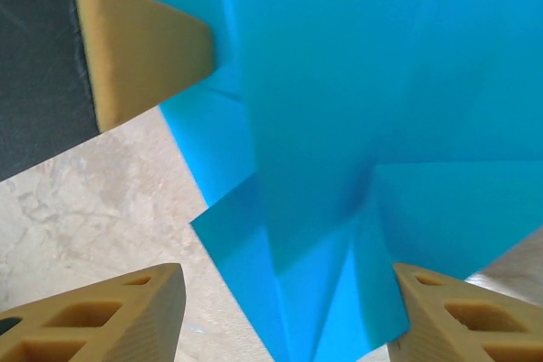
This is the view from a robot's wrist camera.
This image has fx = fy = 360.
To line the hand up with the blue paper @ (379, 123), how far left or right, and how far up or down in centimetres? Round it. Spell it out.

three centimetres right / three centimetres up

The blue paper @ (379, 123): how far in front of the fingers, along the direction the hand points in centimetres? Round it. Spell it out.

three centimetres

